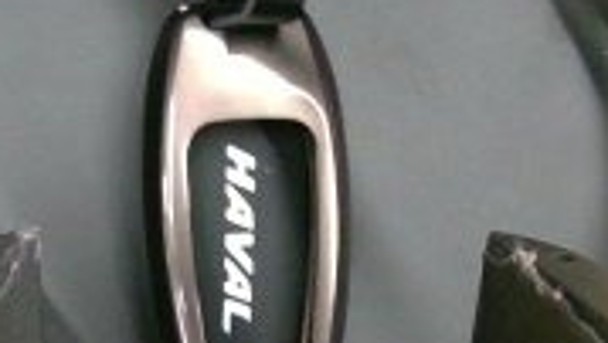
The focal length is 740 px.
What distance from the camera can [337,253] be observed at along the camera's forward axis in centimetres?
14.8

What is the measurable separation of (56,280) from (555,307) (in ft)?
0.337

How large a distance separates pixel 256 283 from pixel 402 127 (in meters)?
0.052

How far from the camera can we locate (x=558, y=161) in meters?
0.185

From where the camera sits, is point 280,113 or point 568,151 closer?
point 280,113

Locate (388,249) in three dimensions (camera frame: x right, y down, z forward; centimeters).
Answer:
(1.9, 1.8, 17.2)

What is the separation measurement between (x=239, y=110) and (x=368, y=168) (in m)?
0.039

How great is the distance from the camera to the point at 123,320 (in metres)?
0.154

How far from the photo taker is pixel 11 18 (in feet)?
0.492

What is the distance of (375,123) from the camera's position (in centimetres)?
17.1

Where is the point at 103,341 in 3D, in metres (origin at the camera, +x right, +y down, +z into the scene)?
(-0.043, 0.036, 0.152)

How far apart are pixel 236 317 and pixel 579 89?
100 millimetres

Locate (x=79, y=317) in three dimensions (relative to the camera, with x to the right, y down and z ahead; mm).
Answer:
(-48, 31, 151)

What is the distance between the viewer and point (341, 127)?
0.150 meters

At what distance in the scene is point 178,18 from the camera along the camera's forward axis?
0.145 m

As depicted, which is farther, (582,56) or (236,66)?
(582,56)

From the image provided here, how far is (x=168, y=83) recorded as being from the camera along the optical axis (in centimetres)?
14.1

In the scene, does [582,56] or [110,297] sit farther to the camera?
[582,56]

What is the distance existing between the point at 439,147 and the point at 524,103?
2.3 centimetres

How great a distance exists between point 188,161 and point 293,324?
0.039m

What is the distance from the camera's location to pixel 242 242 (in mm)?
146
